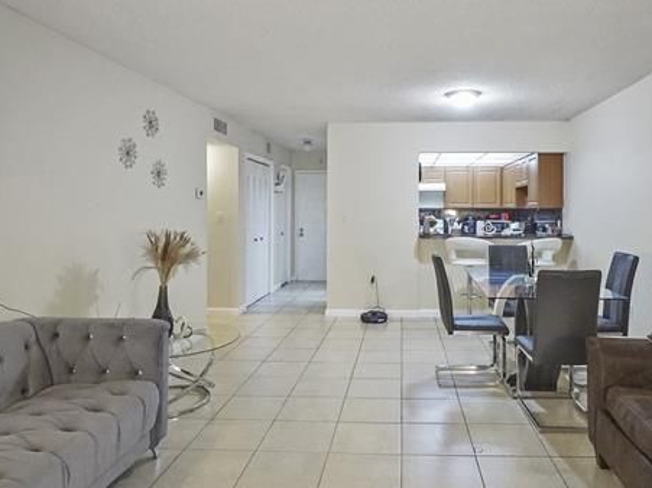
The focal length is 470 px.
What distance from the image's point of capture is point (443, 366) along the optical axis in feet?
13.4

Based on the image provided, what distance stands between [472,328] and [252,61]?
2.59m

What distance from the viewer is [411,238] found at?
230 inches

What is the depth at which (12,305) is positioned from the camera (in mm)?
2869

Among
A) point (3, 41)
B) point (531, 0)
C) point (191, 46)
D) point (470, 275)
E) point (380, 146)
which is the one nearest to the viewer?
point (531, 0)

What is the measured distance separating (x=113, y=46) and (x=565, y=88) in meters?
3.63

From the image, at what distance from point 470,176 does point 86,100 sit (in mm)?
4688

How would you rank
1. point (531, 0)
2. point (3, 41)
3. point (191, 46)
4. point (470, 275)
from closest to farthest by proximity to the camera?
point (531, 0)
point (3, 41)
point (191, 46)
point (470, 275)

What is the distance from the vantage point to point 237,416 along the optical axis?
10.7 ft

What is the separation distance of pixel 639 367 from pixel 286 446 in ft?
6.39

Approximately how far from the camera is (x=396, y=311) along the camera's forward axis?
5.94 m

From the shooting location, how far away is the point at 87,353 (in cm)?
271

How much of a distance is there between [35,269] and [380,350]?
2885mm

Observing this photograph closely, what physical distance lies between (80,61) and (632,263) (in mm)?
4285

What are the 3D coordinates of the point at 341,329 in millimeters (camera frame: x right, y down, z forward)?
(226, 961, 5451)

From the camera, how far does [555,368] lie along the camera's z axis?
317 centimetres

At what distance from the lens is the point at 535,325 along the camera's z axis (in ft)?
9.25

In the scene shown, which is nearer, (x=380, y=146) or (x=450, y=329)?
(x=450, y=329)

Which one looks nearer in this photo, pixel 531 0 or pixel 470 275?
pixel 531 0

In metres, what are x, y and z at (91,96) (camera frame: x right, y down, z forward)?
(-1.58, -1.04, 3.45)

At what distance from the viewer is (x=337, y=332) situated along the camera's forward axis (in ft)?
17.5

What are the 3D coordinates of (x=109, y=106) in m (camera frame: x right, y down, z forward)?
(-1.54, -1.02, 3.64)

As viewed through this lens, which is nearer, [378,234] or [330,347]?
[330,347]
